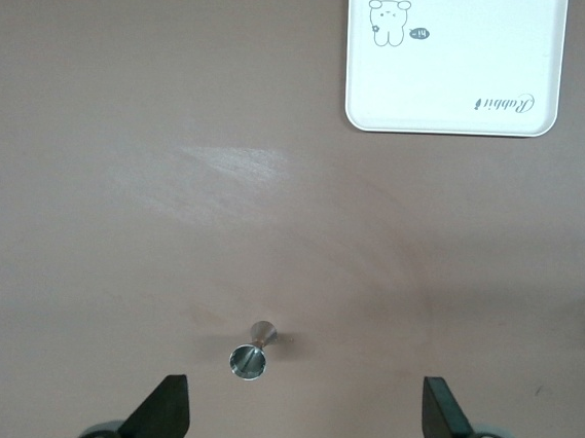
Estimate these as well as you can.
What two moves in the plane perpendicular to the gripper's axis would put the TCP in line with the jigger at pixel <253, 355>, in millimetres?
91 left and 107 down
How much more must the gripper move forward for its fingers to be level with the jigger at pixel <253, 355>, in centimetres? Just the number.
35.0
